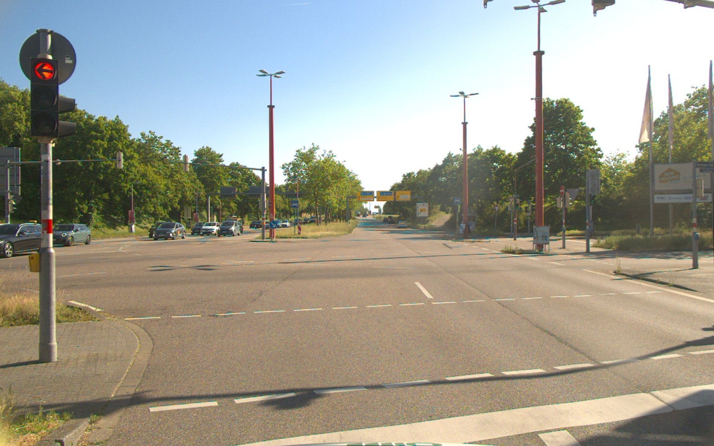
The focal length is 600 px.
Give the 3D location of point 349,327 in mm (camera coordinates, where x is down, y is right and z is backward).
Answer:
(1540, -195, -8927)

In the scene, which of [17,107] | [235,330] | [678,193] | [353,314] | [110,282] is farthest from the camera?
[17,107]

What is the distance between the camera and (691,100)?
38.8 metres

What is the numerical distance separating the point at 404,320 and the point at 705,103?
36.2 meters

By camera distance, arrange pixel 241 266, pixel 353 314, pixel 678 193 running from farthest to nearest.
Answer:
pixel 678 193
pixel 241 266
pixel 353 314

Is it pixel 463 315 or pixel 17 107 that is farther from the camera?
pixel 17 107

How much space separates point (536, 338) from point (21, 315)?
25.4 feet

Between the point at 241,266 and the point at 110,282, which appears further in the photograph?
the point at 241,266

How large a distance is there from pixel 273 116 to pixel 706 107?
100.0 ft

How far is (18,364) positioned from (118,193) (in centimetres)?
7090

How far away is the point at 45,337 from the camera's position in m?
8.20

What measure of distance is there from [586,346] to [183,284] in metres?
10.1

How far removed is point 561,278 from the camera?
640 inches

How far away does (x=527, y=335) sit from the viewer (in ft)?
27.3

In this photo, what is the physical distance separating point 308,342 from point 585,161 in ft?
197

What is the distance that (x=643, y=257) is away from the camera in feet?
83.6

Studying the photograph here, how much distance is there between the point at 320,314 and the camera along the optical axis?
1009cm

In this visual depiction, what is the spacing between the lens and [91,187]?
220ft

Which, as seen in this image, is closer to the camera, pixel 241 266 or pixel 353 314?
pixel 353 314

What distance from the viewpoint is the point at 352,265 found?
20742mm

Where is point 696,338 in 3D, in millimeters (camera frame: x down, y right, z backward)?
(1556, 4585, -8252)

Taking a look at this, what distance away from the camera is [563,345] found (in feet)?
25.2

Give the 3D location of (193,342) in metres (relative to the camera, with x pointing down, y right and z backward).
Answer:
(1.52, -2.21, -7.82)
